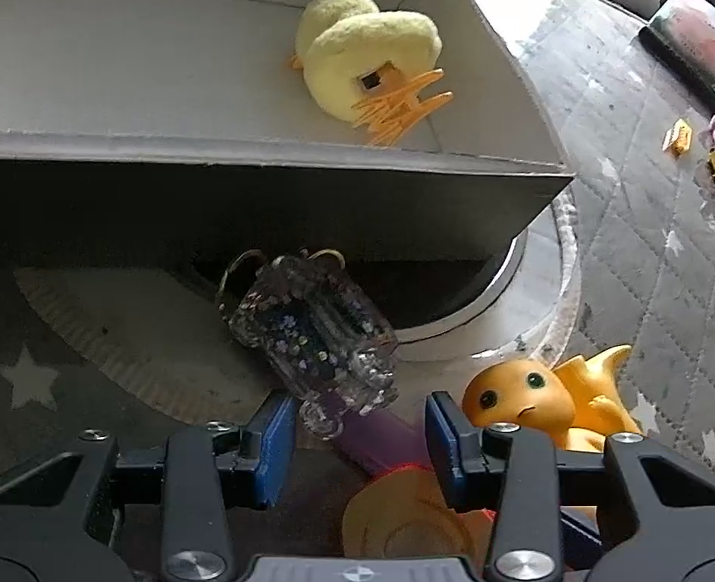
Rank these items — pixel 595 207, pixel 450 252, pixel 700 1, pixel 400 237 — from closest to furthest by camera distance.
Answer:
1. pixel 400 237
2. pixel 450 252
3. pixel 595 207
4. pixel 700 1

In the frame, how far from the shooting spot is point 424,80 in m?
0.234

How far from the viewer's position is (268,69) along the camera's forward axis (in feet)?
0.901

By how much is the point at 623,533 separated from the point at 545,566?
1.9 cm

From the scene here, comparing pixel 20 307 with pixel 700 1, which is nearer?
pixel 20 307

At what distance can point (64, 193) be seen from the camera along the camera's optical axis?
0.145 m

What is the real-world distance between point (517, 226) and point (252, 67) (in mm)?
155

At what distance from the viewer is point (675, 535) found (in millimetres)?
63

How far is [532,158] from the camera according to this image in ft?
0.788

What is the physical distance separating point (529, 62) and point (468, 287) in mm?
238

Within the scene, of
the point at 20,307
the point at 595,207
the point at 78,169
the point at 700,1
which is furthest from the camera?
the point at 700,1

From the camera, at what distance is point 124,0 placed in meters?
0.259

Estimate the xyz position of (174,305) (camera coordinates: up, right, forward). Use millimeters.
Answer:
(-6, -67, 198)

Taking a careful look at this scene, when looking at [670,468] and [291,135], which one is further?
[291,135]

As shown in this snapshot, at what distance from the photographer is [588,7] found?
552 millimetres

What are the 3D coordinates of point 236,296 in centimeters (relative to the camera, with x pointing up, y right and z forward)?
(-0.2, -4.5, 20.9)

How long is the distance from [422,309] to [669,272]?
0.651 feet

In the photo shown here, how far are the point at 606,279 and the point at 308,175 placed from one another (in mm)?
207

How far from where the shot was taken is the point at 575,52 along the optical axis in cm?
45.2

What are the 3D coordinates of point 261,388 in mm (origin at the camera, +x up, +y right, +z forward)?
(-35, -34, 196)

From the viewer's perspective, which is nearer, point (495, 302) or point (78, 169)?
point (78, 169)

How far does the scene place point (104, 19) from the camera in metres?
0.247

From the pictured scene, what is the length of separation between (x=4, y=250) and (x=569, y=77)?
1.373 feet
